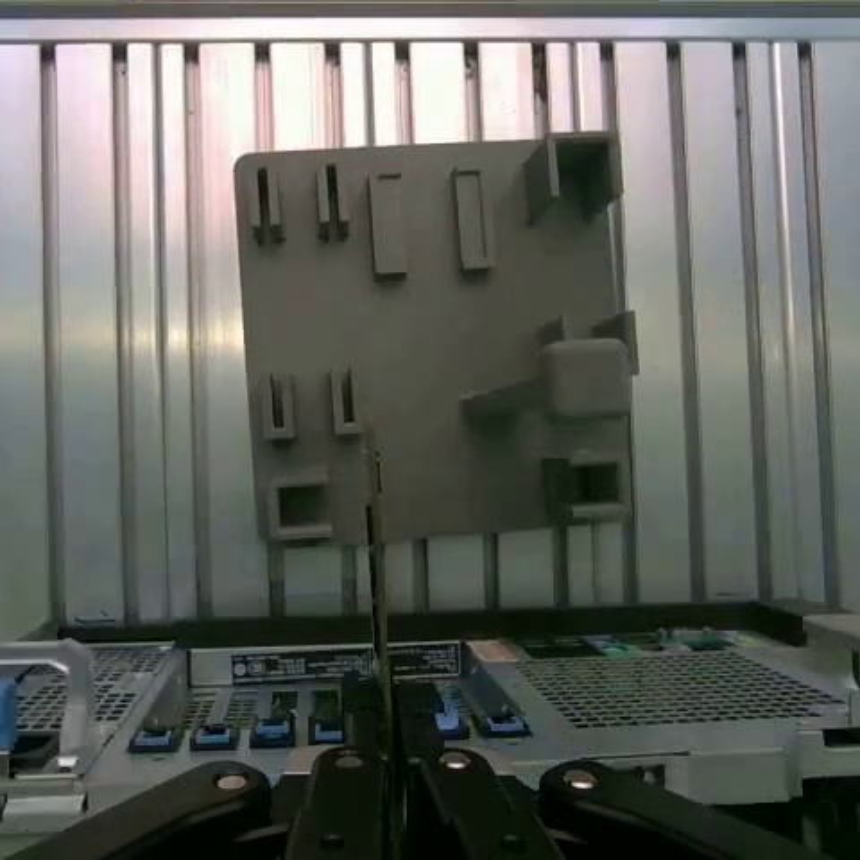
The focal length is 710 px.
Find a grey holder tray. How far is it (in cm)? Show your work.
Pixel: (429, 285)
Edges: (427, 145), (452, 533)
Span in the image = sqrt((452 - 427)^2 + (533 - 145)^2) = 389 px
True span ≈ 21.4 cm
Distance from the camera = focal length * true span / span in the image = 710 * 21.4 / 389 = 39.1 cm
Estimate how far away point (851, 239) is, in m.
0.41
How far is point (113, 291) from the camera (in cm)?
39.0
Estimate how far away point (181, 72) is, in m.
0.40
